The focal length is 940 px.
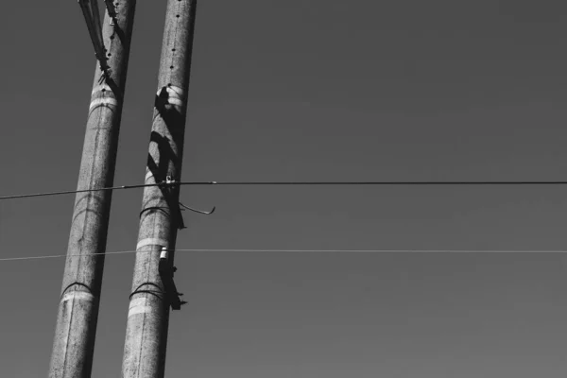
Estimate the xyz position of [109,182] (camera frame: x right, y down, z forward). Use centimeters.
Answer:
(-147, -5, 791)

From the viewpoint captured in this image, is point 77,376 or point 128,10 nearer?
point 77,376

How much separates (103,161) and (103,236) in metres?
0.69

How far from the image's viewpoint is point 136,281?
717 centimetres

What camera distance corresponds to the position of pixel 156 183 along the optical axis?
7496mm

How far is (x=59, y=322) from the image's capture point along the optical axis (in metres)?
7.28

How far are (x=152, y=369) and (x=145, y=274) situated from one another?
75 centimetres

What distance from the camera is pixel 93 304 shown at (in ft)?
24.1

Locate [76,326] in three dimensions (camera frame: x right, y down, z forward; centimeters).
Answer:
(-158, 105, 718)

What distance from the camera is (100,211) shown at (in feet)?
25.3

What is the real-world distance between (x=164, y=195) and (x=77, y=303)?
3.54ft

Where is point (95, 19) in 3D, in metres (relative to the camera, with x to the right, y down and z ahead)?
(-1.63, -1.48, 8.20)

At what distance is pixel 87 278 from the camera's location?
7.38 m

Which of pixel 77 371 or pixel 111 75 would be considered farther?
pixel 111 75

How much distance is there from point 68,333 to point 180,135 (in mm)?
1870

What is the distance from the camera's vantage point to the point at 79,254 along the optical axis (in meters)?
7.48

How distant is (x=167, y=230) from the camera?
735 centimetres

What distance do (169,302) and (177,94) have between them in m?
1.82

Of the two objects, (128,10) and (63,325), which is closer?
(63,325)

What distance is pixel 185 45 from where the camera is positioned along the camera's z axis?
8.19m

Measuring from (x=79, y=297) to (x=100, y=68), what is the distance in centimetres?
218
